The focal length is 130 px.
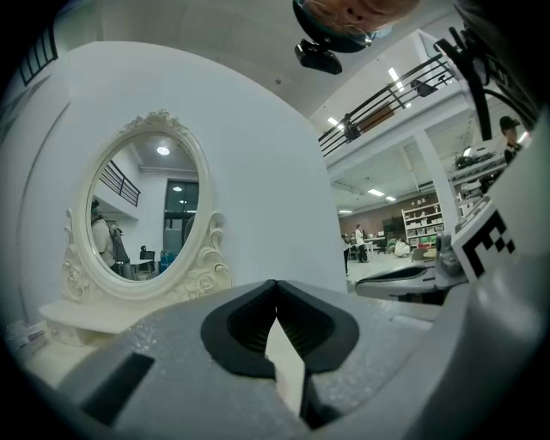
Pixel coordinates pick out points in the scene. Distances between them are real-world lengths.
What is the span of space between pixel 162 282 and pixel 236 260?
9.94 inches

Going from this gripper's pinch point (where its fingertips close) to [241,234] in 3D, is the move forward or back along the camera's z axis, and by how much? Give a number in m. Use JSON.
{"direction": "forward", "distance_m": 0.346}

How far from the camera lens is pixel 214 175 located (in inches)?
17.39

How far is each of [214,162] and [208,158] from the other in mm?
29

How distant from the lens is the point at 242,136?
0.533 metres

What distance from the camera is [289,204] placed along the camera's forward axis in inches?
23.30

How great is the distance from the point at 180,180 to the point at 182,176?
1.8 centimetres

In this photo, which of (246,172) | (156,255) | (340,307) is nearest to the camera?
(340,307)

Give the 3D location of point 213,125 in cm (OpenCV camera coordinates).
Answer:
(-27.4, -41.2, 46.6)

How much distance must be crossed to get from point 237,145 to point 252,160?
0.093m

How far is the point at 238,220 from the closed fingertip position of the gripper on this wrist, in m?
0.380

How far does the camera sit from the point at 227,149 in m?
0.482

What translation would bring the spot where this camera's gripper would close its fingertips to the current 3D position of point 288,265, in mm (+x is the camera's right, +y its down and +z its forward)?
(44, 141, 414)

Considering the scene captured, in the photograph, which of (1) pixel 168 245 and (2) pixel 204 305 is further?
(1) pixel 168 245

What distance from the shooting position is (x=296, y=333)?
78mm

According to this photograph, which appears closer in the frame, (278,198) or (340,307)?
(340,307)

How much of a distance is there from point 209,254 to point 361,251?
5.386m

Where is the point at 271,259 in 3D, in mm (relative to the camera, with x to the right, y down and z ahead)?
(-15, 161, 490)

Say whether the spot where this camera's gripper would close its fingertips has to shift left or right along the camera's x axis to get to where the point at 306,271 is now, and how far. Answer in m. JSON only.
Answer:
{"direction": "right", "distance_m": 0.132}

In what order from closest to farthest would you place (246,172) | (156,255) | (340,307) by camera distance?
(340,307) < (156,255) < (246,172)

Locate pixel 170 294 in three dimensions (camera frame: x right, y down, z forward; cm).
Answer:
(-33.0, 23.8, 30.6)

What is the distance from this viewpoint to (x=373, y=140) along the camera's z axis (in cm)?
172.5

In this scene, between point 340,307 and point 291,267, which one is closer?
point 340,307

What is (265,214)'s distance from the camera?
51.7 centimetres

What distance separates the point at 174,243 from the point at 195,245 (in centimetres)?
8.3

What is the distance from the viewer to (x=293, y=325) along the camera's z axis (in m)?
0.081

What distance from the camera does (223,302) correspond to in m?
0.070
